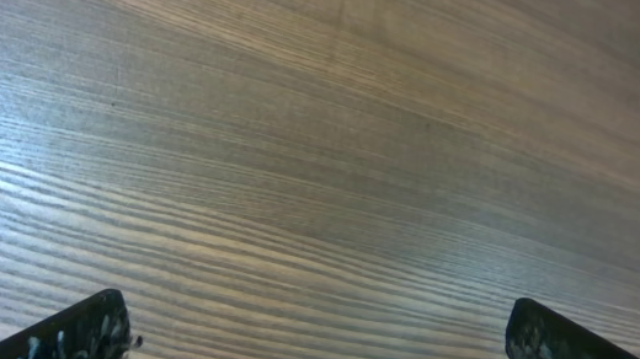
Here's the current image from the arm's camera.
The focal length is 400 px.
Question: Which is more close to camera, the surface at (227, 114) or the surface at (579, 328)?
Answer: the surface at (579, 328)

Question: The surface at (561, 213) is how far from the camera? No need to be exact.
Answer: 36 cm

Question: Which is nearer to the camera, would you say: the surface at (558, 226) or the surface at (318, 208)?
Answer: the surface at (318, 208)

Question: Work out how far the surface at (314, 228) is from the camera's viewpoint. No need to be exact.
Answer: 28 cm

